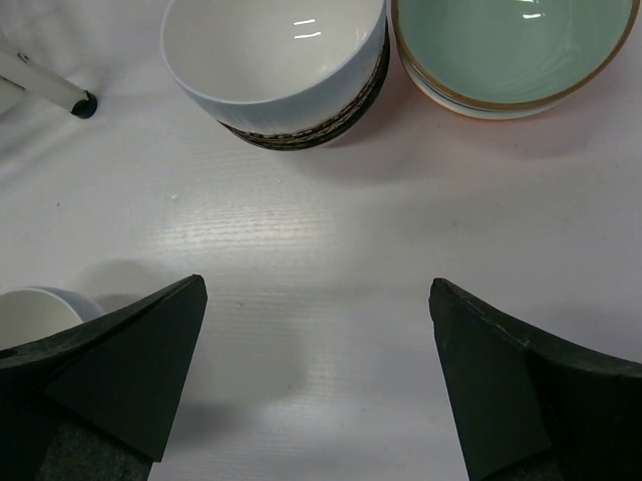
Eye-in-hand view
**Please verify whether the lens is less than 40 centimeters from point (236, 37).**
yes

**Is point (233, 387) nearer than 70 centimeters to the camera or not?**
yes

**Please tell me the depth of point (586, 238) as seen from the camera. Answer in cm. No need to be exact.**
25 centimeters

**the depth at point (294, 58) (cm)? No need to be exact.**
23 centimeters

